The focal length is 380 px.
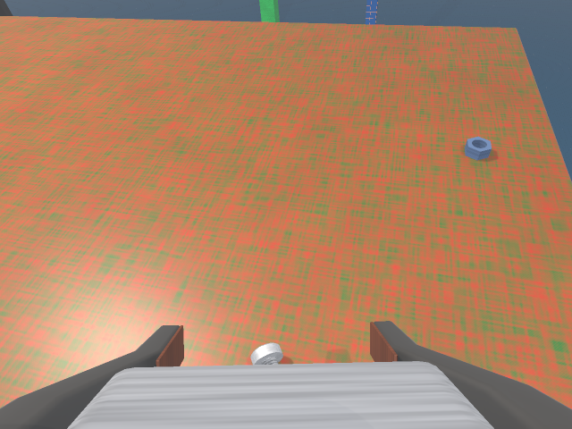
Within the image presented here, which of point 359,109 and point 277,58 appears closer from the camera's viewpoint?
point 359,109

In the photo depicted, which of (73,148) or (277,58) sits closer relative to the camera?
(73,148)

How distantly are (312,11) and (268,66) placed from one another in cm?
240.4

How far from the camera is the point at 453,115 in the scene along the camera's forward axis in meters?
0.323

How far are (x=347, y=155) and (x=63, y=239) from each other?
0.213m

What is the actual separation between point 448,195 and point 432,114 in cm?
9.8

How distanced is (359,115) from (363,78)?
6.6 cm

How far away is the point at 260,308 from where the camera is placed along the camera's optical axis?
212mm

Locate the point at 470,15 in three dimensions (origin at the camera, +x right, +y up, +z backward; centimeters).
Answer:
(110.0, 118.5, -226.6)

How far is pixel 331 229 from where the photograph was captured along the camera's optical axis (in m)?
0.248

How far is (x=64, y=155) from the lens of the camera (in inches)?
12.76

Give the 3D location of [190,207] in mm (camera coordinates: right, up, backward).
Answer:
(-68, 5, -270)

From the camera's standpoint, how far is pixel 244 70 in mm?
406

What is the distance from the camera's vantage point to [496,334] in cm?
19.3

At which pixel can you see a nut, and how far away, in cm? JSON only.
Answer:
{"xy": [477, 148], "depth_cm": 27.8}

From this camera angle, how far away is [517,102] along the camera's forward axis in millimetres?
329

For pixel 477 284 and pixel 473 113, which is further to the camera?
pixel 473 113

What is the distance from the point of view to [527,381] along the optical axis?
177 mm
